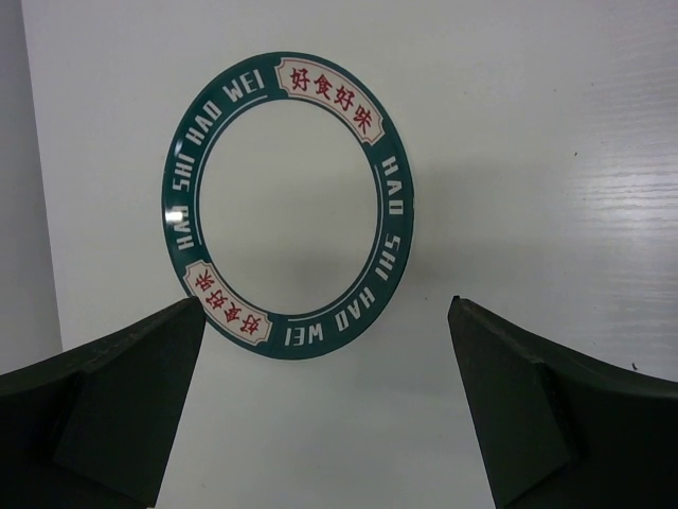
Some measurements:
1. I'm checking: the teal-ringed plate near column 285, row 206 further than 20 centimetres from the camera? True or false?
True.
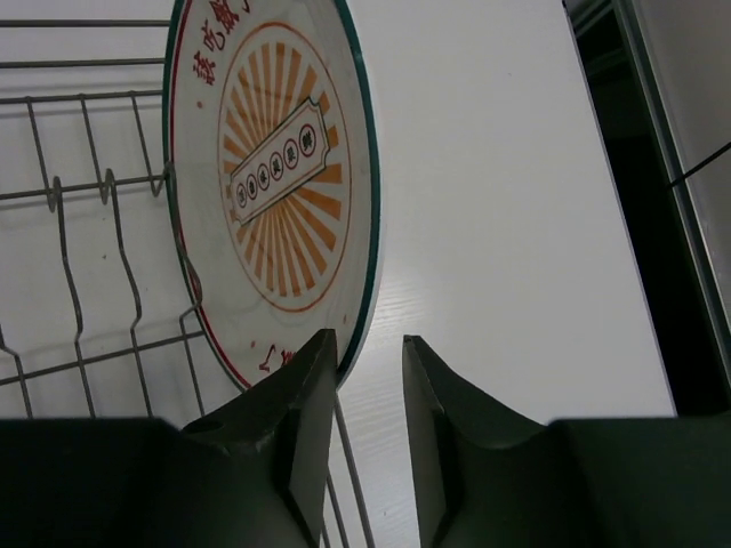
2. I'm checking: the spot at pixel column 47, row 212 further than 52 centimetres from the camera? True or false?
False.
